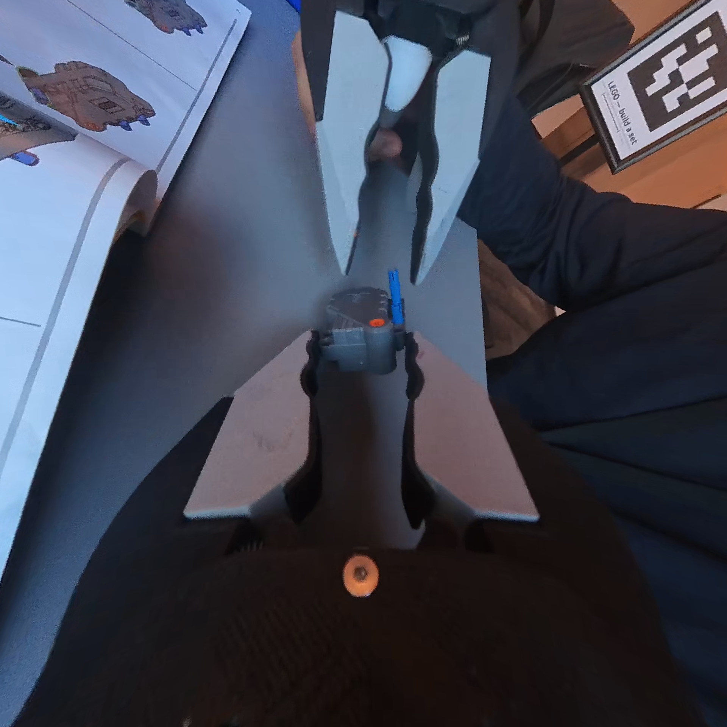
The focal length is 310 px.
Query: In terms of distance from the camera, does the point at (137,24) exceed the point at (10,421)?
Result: yes
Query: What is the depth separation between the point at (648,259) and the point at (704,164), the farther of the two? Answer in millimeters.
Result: 2898 mm
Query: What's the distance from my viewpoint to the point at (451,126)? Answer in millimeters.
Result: 139 mm
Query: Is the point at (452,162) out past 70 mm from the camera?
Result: yes
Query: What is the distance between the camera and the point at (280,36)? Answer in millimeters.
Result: 227 mm
